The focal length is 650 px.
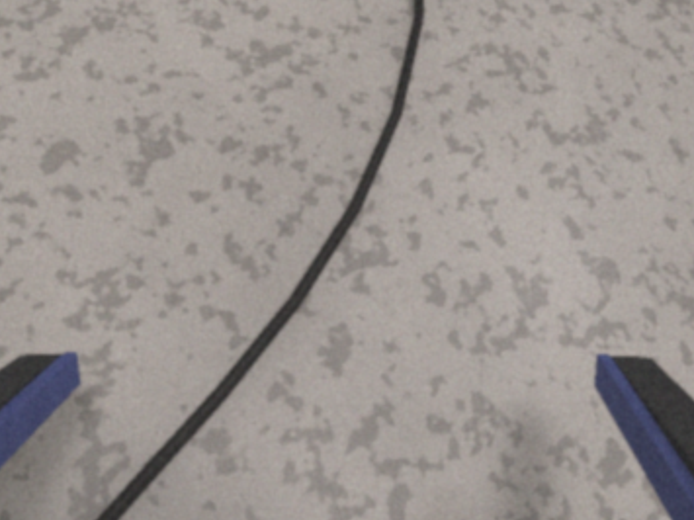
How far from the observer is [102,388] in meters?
0.130

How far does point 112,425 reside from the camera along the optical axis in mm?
127

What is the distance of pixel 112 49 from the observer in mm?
161

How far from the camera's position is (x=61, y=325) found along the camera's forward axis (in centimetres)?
13.3

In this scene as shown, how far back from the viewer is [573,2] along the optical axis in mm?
194

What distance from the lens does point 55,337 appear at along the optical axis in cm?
13.2

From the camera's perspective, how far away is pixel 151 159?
0.151 m

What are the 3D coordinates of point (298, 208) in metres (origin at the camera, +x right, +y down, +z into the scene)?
(-0.011, -0.012, 0.151)

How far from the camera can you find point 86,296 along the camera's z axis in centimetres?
13.6

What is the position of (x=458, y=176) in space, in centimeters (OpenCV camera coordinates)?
(2.8, -2.1, 16.1)

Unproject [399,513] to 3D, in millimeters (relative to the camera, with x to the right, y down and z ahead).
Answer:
(10, 47, 128)

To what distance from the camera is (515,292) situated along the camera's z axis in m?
0.150
